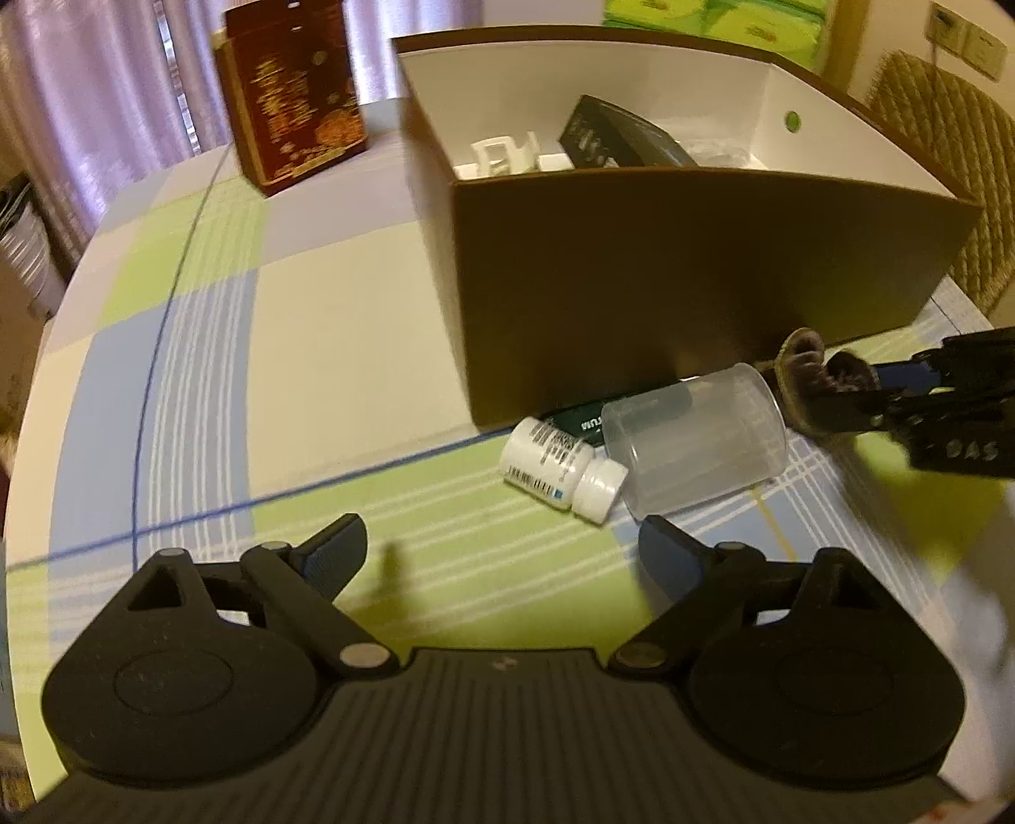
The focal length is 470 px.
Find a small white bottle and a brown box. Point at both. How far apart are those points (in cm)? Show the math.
Small white bottle: at (544, 461), depth: about 18.0 cm
Brown box: at (583, 284), depth: about 15.2 cm
Gap across the image: about 6.2 cm
Depth gap = 18.0 - 15.2 = 2.8 cm
Straight-line distance = sqrt(gap across the image^2 + depth gap^2) = sqrt(6.2^2 + 2.8^2) = 6.8 cm
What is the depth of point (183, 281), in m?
0.279
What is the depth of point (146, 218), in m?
0.338
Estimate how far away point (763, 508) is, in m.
0.189
